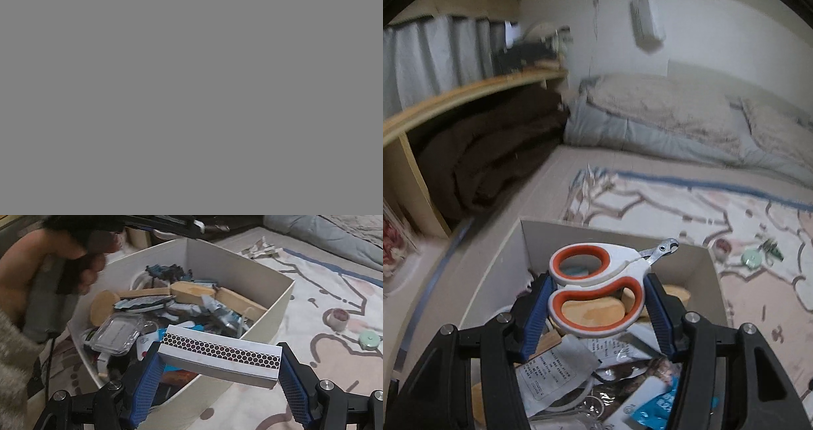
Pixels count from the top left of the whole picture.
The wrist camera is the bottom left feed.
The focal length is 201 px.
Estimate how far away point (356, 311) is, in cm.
40.2
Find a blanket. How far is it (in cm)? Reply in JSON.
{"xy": [370, 371], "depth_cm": 26.2}
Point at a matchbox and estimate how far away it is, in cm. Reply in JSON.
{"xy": [218, 356], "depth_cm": 9.7}
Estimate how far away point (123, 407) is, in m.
0.06
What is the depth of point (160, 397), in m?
0.19
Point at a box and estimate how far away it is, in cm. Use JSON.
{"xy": [280, 298], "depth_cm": 26.9}
